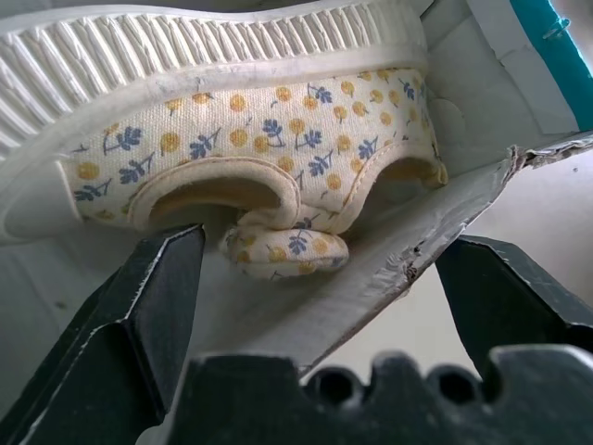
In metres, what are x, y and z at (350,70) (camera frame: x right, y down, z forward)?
(0.018, -0.046, 0.112)

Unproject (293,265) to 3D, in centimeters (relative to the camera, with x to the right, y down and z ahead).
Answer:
(0.1, 1.2, 10.4)

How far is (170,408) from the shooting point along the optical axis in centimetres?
7.0

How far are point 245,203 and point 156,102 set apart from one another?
0.110 ft

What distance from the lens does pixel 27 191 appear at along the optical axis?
0.265ft

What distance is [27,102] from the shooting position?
0.076m

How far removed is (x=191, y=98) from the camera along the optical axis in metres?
0.090

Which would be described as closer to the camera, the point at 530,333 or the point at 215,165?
the point at 530,333

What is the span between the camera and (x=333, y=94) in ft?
0.346

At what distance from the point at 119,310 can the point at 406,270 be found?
0.202ft

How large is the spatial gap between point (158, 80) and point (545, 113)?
0.114 meters

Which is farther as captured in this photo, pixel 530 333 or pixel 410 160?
pixel 410 160

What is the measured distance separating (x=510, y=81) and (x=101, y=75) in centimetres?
12.0

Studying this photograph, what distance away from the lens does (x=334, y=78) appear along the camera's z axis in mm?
108

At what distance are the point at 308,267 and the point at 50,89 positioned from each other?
0.076 metres

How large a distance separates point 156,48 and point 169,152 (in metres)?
0.024

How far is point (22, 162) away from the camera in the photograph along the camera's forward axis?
0.259 ft

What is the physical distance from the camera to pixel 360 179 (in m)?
0.109

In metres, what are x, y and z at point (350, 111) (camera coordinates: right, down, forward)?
(0.018, -0.033, 0.109)

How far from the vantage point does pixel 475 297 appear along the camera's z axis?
0.080 m
